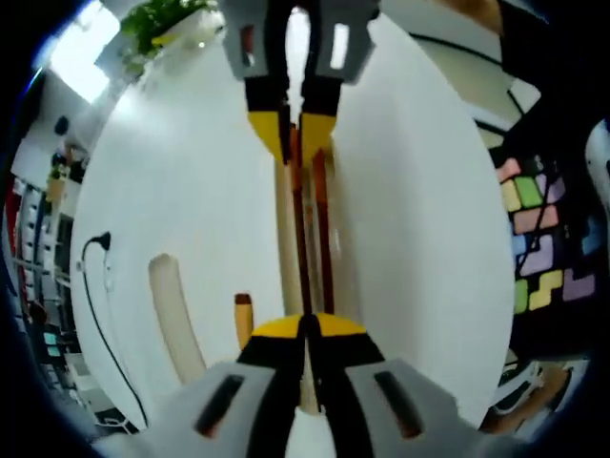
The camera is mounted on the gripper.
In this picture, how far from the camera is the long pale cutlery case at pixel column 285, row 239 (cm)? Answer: About 16.3 cm.
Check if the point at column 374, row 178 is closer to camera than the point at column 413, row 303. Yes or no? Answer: no
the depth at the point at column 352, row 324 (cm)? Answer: Roughly 8.8 cm from the viewpoint.
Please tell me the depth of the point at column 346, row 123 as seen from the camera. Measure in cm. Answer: About 18.0 cm from the camera.
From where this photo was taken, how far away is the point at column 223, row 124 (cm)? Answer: About 21.3 cm from the camera.
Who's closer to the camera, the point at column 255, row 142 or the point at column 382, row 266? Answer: Going with the point at column 382, row 266.
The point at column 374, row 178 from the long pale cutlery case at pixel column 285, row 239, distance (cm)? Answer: The distance is about 9.1 cm.
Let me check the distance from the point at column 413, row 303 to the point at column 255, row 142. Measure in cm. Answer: Looks like 21.4 cm.
